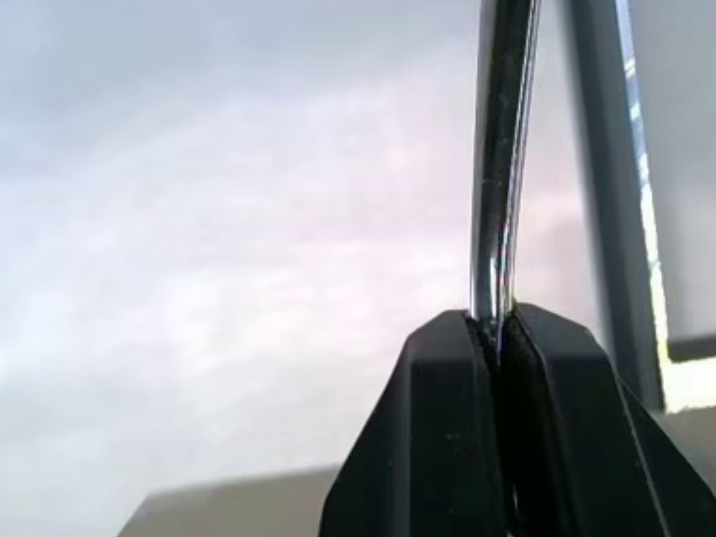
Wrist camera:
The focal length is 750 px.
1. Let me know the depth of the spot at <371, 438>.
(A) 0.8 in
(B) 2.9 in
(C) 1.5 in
B
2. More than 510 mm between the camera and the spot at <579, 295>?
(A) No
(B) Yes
B
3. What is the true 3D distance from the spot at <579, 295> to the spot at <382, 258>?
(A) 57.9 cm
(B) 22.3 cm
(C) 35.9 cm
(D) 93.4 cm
B
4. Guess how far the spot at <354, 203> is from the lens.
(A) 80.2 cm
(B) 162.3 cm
A
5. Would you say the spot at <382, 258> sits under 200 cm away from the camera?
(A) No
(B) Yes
B
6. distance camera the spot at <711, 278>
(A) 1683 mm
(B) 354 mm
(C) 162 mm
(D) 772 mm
D
